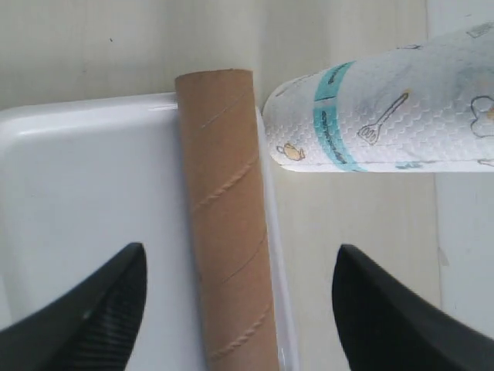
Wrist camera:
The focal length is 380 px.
Prompt: If the paper towel roll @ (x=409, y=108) were nudged slightly to the left in the image, would the gap between it and the brown tube in the photo shrink?
Response: yes

Prompt: Which way, right or left in the camera view, would the paper towel roll need to slide to close the horizontal gap with the brown tube?
Response: left

